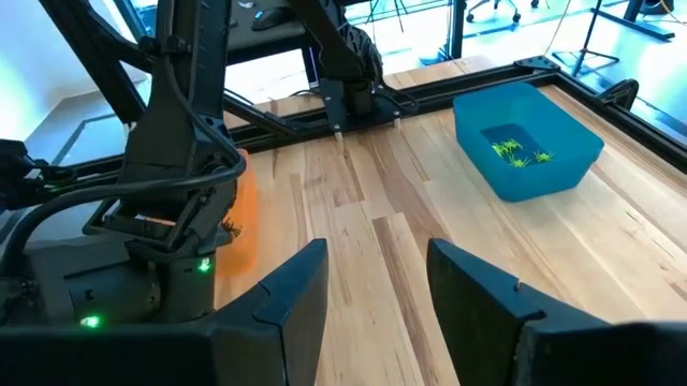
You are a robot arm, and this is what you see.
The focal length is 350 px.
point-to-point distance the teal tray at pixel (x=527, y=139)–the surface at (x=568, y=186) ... 11.4 cm
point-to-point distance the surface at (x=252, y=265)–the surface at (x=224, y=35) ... 27.4 cm
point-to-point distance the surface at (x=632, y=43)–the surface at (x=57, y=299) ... 354.9 cm
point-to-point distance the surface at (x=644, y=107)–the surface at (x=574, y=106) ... 200.7 cm
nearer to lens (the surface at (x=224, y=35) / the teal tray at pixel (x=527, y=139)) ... The surface at (x=224, y=35)
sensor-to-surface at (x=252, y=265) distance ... 44.0 cm
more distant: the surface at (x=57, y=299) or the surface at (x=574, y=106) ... The surface at (x=574, y=106)
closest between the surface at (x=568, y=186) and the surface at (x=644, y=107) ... The surface at (x=568, y=186)
